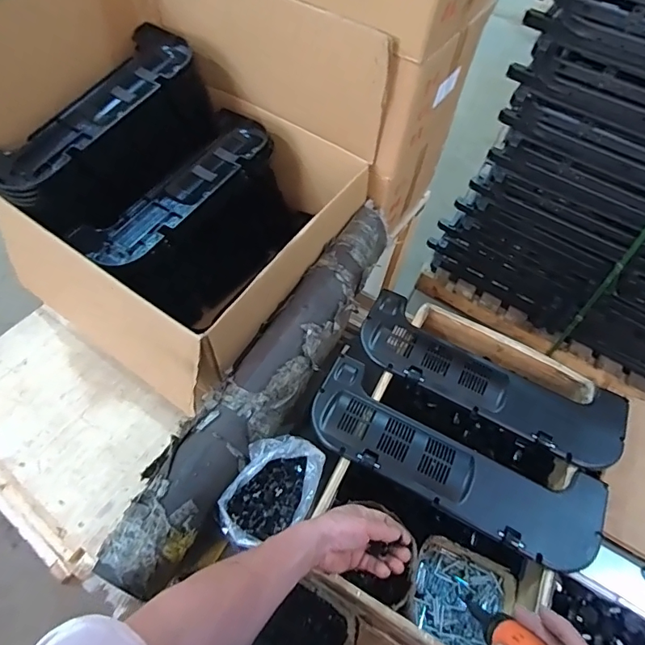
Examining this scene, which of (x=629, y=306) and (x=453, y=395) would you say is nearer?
(x=453, y=395)

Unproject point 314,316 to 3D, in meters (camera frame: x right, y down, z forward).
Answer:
(-0.015, -0.012, 0.874)

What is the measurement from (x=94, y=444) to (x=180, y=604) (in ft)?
1.826

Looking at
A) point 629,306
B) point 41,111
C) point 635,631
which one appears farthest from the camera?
point 629,306

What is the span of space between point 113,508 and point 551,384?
0.856 meters

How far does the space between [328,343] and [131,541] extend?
45.1 centimetres

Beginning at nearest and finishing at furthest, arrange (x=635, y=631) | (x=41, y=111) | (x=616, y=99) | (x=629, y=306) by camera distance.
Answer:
(x=635, y=631)
(x=41, y=111)
(x=616, y=99)
(x=629, y=306)

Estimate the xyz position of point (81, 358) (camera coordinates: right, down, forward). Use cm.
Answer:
(-54.5, 8.1, 102.8)

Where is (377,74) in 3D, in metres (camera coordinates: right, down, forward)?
(0.100, -0.449, 0.829)

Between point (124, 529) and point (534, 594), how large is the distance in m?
0.612

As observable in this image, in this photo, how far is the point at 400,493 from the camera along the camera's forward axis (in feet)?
2.810

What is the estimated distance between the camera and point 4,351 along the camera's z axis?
100.5cm

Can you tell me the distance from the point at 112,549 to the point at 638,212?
1447 mm

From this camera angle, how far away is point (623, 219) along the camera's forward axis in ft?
4.296

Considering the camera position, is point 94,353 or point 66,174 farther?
point 94,353

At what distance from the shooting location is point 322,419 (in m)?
0.769

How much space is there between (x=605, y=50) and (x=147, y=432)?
133.8cm

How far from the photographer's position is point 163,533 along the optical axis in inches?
26.52

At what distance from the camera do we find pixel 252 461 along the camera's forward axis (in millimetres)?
749

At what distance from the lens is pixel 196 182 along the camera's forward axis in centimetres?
96.7

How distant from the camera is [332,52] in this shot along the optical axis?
86.5cm

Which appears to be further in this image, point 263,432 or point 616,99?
point 616,99

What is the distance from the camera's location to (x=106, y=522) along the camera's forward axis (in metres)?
0.850
